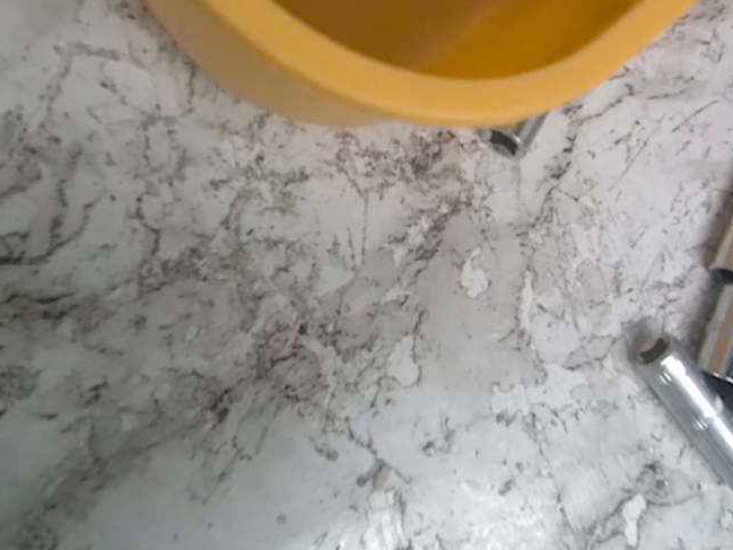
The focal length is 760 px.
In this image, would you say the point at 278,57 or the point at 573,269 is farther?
the point at 573,269

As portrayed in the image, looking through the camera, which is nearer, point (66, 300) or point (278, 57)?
point (278, 57)

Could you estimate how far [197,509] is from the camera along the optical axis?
150mm

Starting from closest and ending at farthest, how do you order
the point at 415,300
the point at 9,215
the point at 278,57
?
1. the point at 278,57
2. the point at 9,215
3. the point at 415,300

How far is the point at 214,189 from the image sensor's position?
15.1 cm

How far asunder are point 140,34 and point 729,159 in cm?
15.2

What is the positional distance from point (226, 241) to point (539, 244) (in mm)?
73

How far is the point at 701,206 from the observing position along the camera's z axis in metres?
0.195

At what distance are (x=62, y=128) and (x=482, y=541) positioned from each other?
0.389 ft

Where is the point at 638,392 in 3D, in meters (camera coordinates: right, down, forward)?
(0.068, 0.027, 0.187)

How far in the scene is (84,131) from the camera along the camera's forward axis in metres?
0.143

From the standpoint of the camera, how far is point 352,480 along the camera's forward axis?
0.161 metres

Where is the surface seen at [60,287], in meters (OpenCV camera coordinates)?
(-0.055, 0.002, 0.142)

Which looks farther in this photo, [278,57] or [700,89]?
[700,89]

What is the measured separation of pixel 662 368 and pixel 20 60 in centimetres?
15.1

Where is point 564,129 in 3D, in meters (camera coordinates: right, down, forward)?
(0.049, -0.034, 0.180)

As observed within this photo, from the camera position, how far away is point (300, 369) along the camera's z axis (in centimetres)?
15.7

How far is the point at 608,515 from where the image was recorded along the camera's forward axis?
183 millimetres

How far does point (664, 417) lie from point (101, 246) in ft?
0.453

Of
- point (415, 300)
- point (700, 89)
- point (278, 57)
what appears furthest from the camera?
point (700, 89)

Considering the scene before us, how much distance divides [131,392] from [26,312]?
0.075 feet

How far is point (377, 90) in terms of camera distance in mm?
96

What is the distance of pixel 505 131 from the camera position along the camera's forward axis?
0.536ft
